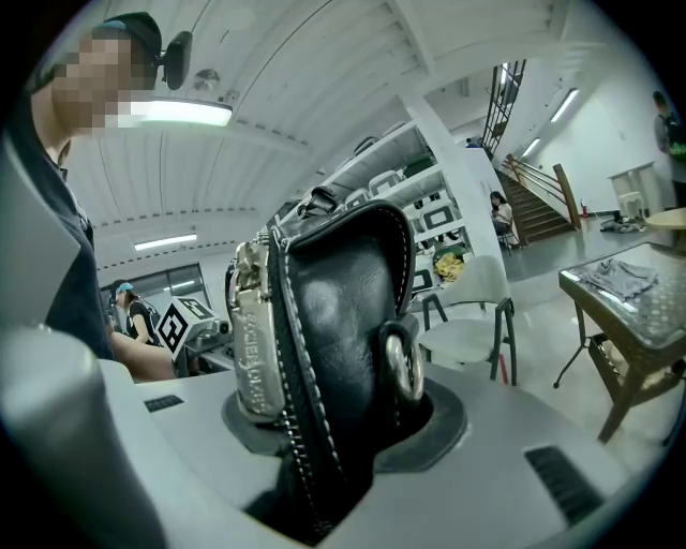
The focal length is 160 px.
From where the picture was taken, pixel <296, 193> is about 2.82 m away.
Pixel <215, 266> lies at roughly 3.76 m from the camera.
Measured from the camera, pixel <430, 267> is 1.11 m away.
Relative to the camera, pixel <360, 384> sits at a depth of 0.07 m.
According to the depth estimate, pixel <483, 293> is 0.79 m from the camera.
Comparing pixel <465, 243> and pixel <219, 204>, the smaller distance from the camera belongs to pixel <465, 243>.
